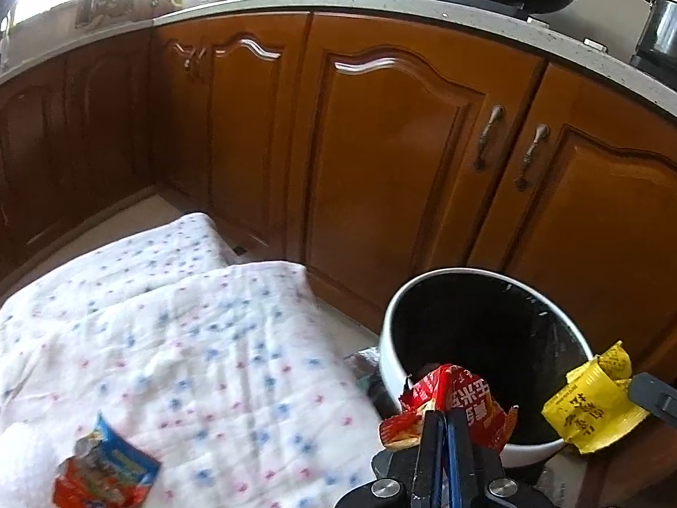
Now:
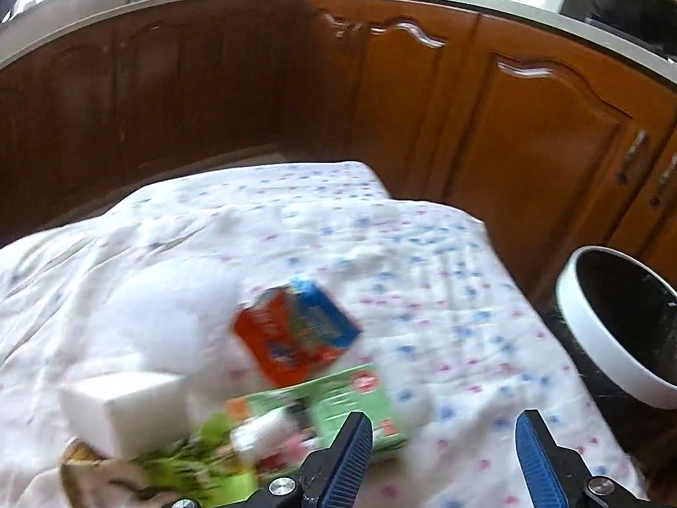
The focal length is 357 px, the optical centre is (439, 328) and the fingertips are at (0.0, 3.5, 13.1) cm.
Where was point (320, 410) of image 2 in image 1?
out of view
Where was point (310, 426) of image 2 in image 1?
out of view
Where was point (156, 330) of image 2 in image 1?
out of view
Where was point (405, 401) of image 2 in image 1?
out of view
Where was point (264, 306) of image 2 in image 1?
[65, 476]
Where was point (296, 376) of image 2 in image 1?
out of view
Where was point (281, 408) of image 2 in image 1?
out of view
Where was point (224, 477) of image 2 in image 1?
out of view
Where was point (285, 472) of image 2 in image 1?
out of view
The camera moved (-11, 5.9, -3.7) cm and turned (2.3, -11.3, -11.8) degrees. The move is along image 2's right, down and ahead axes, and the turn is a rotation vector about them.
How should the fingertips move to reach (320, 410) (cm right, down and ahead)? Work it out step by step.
In image 1: out of view, so can't triangulate
Estimated depth ≈ 16.7 cm
Right of the camera ≈ -5.9 cm
Down from the camera ≈ 4.1 cm
From the fingertips = (right, down, depth) - fingertips = (-5.9, 4.1, 16.7) - (0.0, 3.5, 13.1) = (-5.9, 0.6, 3.6) cm
Is that point where the fingertips would close? no
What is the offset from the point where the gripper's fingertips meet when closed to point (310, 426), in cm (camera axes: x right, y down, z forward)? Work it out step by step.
In image 1: out of view, so can't triangulate
Estimated depth ≈ 16.1 cm
Right of the camera ≈ -6.3 cm
Down from the camera ≈ 4.8 cm
From the fingertips = (right, down, depth) - fingertips = (-6.3, 4.8, 16.1) - (0.0, 3.5, 13.1) = (-6.3, 1.3, 3.0) cm
Is that point where the fingertips would close? no
